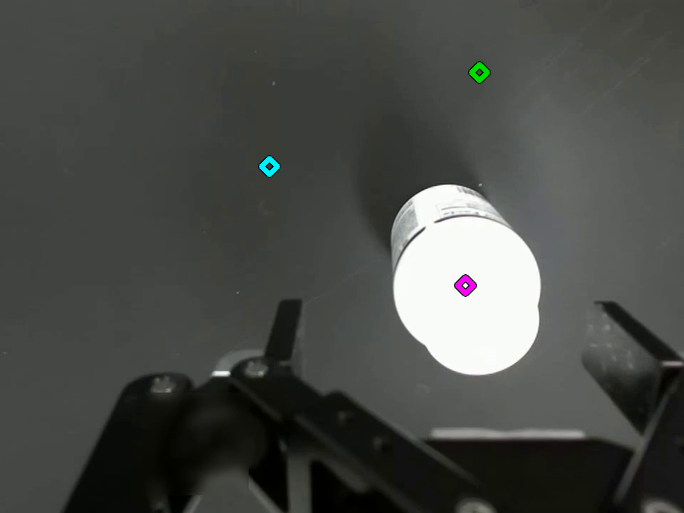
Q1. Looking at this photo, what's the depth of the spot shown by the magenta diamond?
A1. 18.3 centimetres.

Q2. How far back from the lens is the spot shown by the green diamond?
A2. 24.3 centimetres.

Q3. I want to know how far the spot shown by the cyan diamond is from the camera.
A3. 26.4 centimetres.

